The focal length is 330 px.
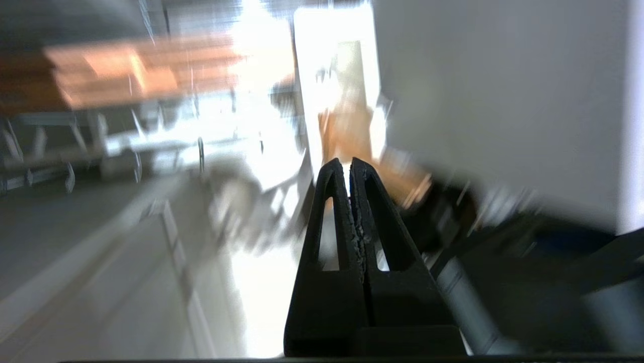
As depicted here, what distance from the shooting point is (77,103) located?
12.83 inches

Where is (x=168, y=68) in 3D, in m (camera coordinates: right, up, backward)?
(-0.155, 0.121, -0.334)

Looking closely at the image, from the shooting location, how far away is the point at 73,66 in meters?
0.318

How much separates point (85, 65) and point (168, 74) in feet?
0.247

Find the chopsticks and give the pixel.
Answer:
(346, 131)

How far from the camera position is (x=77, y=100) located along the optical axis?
12.80 inches

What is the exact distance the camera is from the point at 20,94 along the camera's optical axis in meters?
0.316

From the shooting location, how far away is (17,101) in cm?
31.7

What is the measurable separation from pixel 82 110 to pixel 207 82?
12.8 cm

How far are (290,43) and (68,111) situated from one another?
23.4 centimetres

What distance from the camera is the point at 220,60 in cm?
34.2

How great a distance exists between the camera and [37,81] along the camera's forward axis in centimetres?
31.6

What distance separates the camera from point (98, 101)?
330 mm

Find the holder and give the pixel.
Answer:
(335, 75)

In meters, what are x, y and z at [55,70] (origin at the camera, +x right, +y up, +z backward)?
(-0.256, 0.112, -0.316)
